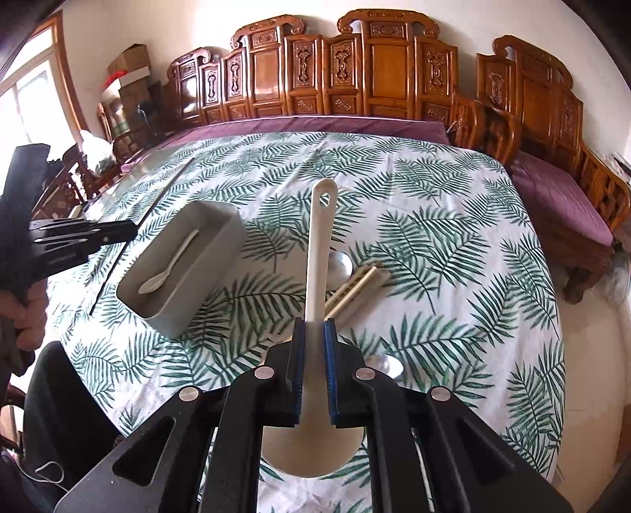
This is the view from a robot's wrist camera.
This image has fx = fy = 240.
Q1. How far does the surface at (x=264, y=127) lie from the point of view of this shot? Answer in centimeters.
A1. About 108.9 cm.

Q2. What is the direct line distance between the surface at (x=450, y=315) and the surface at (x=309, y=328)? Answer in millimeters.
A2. I'd say 207 mm.

